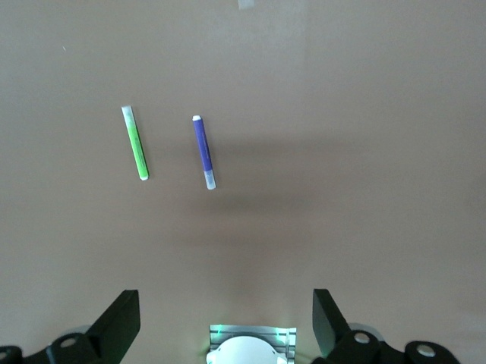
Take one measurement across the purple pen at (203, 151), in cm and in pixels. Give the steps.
Real size ≈ 13.5 cm
Edge pixels: (196, 115), (212, 189)
Size in pixels = √((212 - 196)² + (189 - 115)²) = 76 px
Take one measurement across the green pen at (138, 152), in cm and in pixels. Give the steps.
Real size ≈ 13.3 cm
Edge pixels: (126, 106), (145, 179)
Size in pixels = √((145 - 126)² + (179 - 106)²) = 75 px
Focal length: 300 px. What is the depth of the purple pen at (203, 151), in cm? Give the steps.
Depth = focal length × real size / size in pixels = 300 × 13.5 / 76 = 53.3 cm
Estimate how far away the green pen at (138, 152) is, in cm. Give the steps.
Depth = focal length × real size / size in pixels = 300 × 13.3 / 75 = 53.2 cm
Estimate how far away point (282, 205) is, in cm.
54.9
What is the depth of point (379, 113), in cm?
48.1
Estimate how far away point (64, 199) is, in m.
0.57
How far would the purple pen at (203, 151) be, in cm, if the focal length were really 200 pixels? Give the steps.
Depth = focal length × real size / size in pixels = 200 × 13.5 / 76 = 35.5 cm
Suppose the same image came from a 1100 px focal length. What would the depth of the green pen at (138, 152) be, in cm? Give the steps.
Depth = focal length × real size / size in pixels = 1100 × 13.3 / 75 = 195.1 cm
